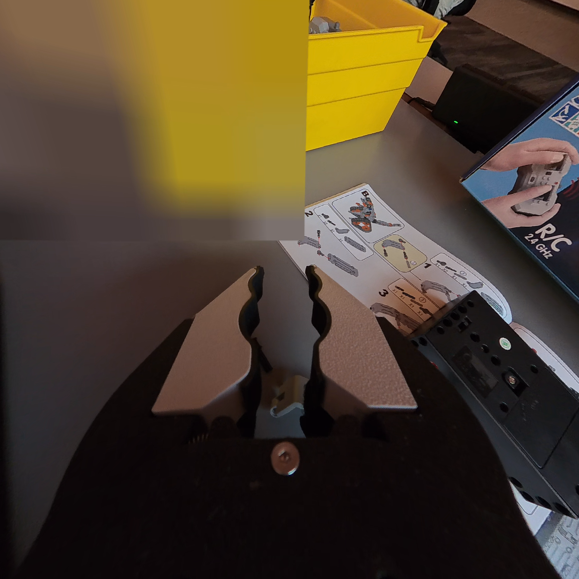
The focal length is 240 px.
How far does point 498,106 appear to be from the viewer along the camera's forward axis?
0.296 m

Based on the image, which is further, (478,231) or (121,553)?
(478,231)

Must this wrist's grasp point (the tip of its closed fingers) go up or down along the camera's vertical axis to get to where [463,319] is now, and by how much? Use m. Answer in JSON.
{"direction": "down", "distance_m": 0.032}

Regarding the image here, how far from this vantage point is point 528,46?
3030 mm

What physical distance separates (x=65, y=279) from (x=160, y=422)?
0.177 m

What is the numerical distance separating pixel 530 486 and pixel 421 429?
0.137 m

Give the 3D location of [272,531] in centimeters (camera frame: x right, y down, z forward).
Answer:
(-0.3, 4.1, 4.1)

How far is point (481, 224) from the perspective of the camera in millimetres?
250

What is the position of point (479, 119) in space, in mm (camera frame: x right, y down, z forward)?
(247, -220, 315)

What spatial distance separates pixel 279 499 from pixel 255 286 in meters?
0.086

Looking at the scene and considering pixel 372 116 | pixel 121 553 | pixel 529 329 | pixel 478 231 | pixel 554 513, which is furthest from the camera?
pixel 372 116

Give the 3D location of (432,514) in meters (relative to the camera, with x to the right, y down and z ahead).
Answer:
(0.025, 0.040, 0.043)

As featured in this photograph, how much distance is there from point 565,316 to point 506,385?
5.22 inches

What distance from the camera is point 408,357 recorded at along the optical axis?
0.255ft

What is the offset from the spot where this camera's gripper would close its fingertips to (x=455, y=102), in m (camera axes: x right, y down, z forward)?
(0.223, -0.236, 0.170)

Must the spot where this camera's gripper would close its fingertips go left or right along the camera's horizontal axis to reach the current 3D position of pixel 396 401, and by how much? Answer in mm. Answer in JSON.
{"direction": "right", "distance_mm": 30}

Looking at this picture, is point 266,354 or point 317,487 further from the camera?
point 266,354

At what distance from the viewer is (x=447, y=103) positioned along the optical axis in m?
0.331

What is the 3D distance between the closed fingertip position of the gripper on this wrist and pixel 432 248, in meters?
0.151

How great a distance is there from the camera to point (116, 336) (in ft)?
0.521

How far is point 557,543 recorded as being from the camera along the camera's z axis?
5.08 inches

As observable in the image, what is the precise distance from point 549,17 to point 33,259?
7141 mm

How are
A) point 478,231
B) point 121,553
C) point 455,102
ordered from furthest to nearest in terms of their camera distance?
point 455,102 → point 478,231 → point 121,553

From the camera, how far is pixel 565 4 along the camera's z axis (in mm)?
4092

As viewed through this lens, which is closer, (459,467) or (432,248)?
(459,467)

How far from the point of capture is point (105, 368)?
149 millimetres

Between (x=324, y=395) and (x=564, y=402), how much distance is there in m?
0.164
